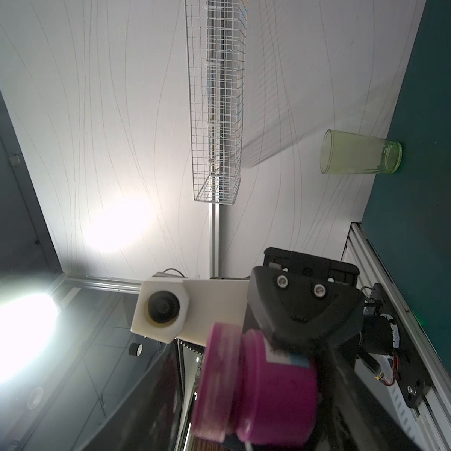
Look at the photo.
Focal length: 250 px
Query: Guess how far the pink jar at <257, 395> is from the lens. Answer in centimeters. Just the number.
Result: 7.6
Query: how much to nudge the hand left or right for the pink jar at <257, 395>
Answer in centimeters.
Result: 0.4 right
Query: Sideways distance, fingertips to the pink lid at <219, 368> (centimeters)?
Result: 0.8 left
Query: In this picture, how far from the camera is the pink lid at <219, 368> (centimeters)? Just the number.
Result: 7.8
